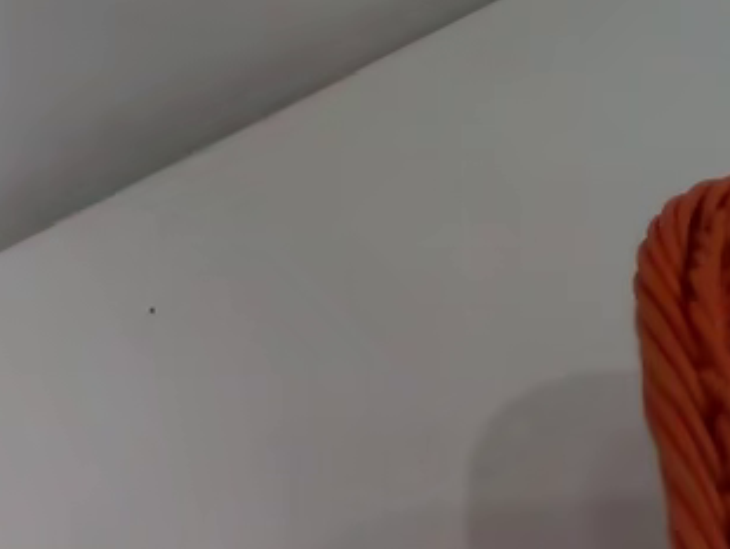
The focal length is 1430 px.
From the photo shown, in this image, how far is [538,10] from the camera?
0.497 metres

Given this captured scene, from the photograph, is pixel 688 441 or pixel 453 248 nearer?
pixel 688 441

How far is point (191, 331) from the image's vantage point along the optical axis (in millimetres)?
407

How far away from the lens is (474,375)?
391 millimetres

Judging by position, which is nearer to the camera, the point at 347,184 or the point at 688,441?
the point at 688,441

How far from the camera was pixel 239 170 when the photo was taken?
0.451 m

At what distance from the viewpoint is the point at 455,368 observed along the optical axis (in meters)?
0.393

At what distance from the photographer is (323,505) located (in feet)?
1.195

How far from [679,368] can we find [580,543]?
8.7 cm

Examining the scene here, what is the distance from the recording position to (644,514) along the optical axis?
0.358 metres

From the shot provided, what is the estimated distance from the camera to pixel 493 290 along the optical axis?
1.351ft

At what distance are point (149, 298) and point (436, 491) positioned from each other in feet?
0.352

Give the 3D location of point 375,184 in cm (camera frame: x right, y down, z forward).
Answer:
(0.3, -2.8, 44.4)

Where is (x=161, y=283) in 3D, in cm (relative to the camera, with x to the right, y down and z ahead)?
(-5.9, 0.3, 42.1)

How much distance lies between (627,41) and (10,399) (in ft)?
0.767

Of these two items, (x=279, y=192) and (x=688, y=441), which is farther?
(x=279, y=192)

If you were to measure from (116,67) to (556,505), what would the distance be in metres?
0.186

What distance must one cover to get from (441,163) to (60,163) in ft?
0.387

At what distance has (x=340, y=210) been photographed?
438 millimetres

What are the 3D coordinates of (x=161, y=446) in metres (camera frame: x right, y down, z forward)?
(-0.053, 0.045, 0.381)

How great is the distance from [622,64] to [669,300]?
0.657 feet
